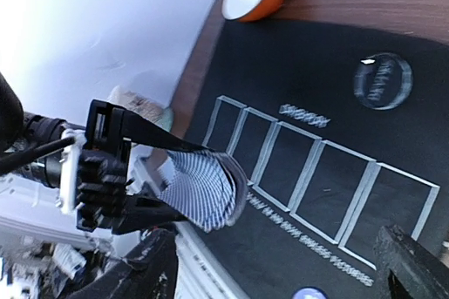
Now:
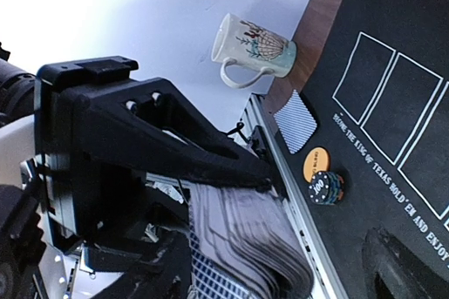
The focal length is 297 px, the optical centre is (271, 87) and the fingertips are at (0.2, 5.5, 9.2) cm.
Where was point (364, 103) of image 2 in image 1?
[227, 146]
